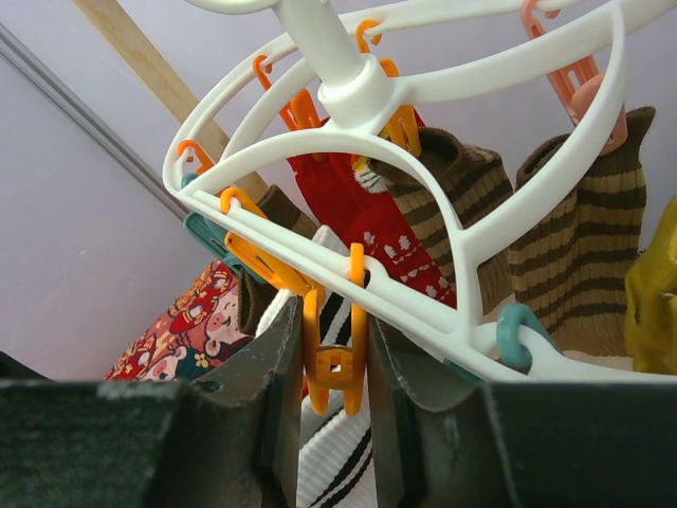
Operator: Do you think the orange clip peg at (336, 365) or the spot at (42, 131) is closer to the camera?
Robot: the orange clip peg at (336, 365)
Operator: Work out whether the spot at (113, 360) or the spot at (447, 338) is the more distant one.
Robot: the spot at (113, 360)
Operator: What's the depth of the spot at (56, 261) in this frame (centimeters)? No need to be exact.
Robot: about 73 centimetres
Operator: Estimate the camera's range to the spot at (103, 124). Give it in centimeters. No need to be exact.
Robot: about 76 centimetres
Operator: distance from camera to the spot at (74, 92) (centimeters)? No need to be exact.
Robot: about 72 centimetres
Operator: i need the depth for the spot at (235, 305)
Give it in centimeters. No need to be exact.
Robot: about 61 centimetres
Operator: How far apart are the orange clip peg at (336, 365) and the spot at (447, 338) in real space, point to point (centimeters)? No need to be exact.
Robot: about 4 centimetres
